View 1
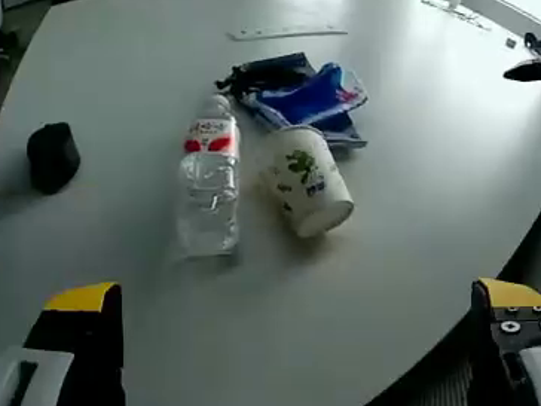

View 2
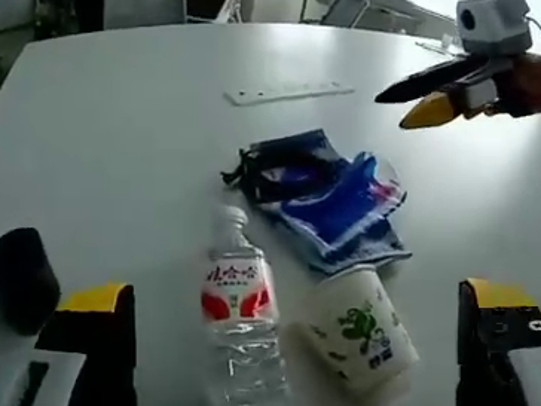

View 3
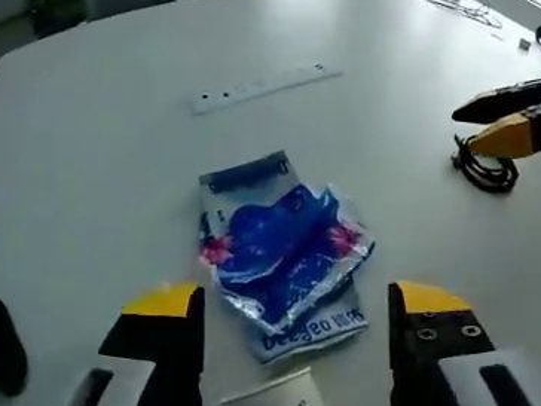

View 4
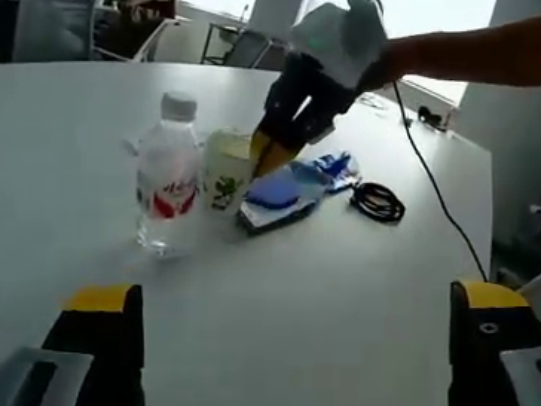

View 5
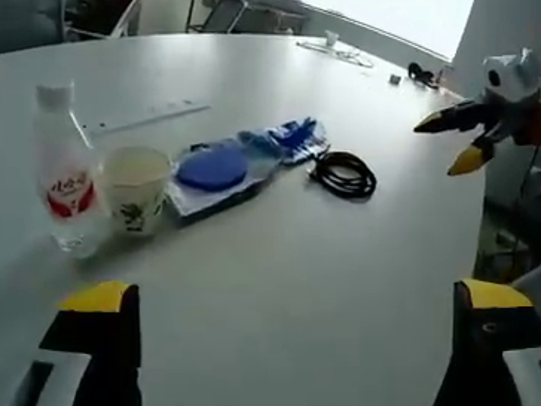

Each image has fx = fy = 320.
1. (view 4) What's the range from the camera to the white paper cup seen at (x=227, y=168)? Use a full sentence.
Seen from the camera, the white paper cup seen at (x=227, y=168) lies at a depth of 12.4 inches.
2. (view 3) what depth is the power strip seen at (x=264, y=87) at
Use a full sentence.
The range from the camera to the power strip seen at (x=264, y=87) is 19.2 inches.
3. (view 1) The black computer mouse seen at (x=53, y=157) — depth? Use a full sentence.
The image puts the black computer mouse seen at (x=53, y=157) at a depth of 10.5 inches.
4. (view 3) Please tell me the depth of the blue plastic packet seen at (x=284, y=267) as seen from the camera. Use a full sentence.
The depth at the blue plastic packet seen at (x=284, y=267) is 10.3 inches.
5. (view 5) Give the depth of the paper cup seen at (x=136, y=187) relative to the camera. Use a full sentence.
The paper cup seen at (x=136, y=187) sits 10.8 inches from the camera.
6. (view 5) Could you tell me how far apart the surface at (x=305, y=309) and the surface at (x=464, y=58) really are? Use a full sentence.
As the crow flies, the surface at (x=305, y=309) to the surface at (x=464, y=58) is 89.9 inches.
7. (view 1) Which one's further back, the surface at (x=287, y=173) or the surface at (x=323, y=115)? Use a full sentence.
Of the surface at (x=287, y=173) and the surface at (x=323, y=115), the one sitting further away is the surface at (x=323, y=115).
